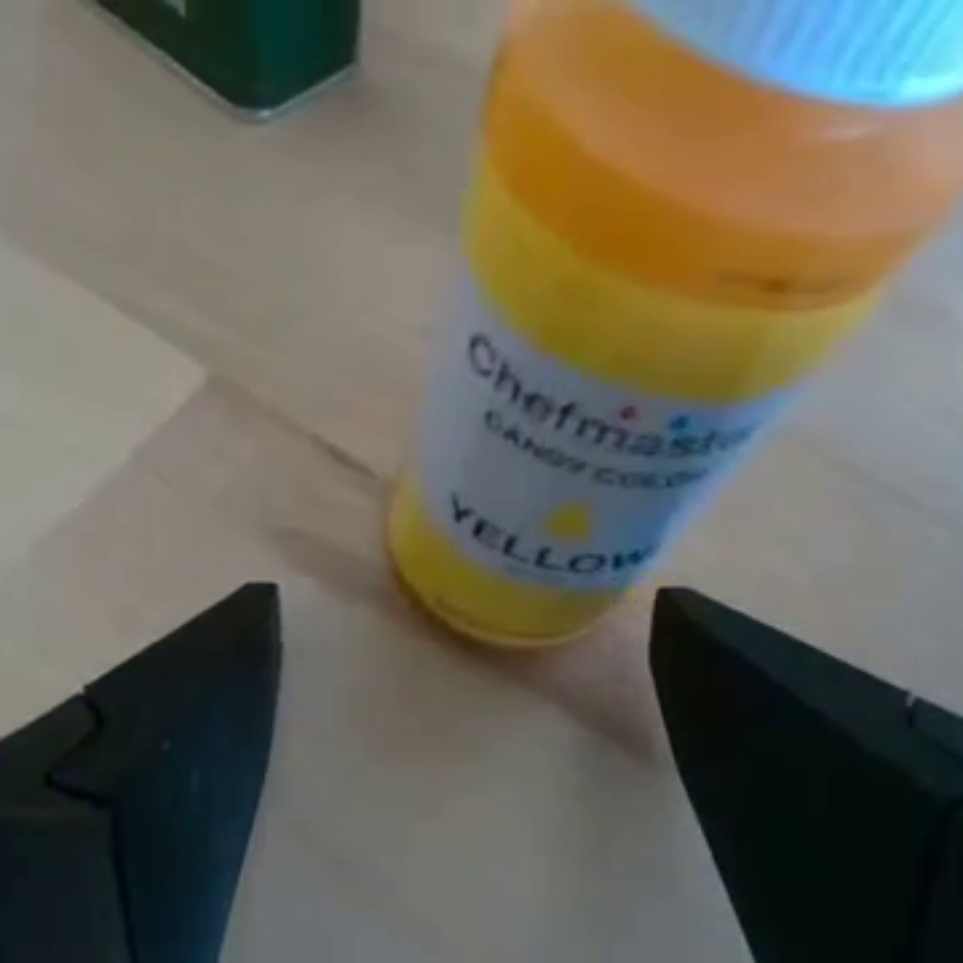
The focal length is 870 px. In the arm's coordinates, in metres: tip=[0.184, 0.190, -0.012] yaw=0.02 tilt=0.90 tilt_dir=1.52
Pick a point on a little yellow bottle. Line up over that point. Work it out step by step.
Little yellow bottle: at (728, 159)
Going straight down, the gripper lands at: (478, 624)
Offset right in the picture ≈ 0.005 m
Offset up in the picture ≈ 0.005 m
Picture right, in the arm's axes = (cos(yaw), sin(yaw)) = (cos(0.02), sin(0.02)) = (1.000, 0.020)
Picture up, in the arm's axes = (-sin(yaw), cos(yaw)) = (-0.020, 1.000)
Move = offset right × picture right + offset up × picture up = 0.005 × (1.000, 0.020) + 0.005 × (-0.020, 1.000) = (0.005, 0.005) m
Goal = tip + move = (0.184, 0.190) + (0.005, 0.005) = (0.189, 0.195) m
Length of the move = √(0.005² + 0.005²) = 0.007 m
Lined up before moving (within 0.02 m)? 0.007 < 0.02, so yes
